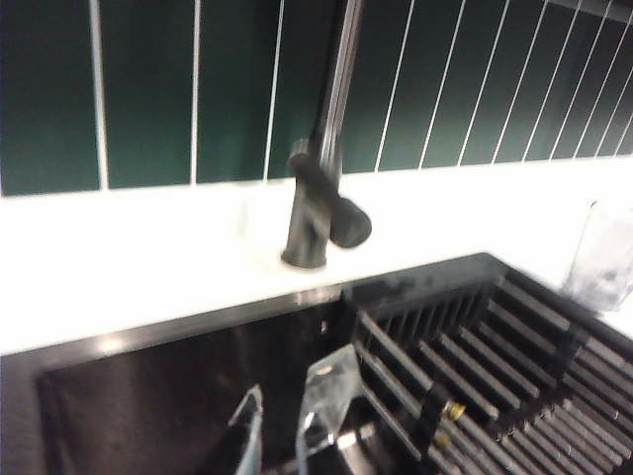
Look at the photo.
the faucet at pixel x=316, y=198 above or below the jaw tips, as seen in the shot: above
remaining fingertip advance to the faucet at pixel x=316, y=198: 25 cm
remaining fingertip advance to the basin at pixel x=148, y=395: 17 cm
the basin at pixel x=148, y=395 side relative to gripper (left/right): left
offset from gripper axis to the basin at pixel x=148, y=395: left: 12 cm, then down: 18 cm
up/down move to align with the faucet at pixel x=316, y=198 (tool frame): down: 6 cm
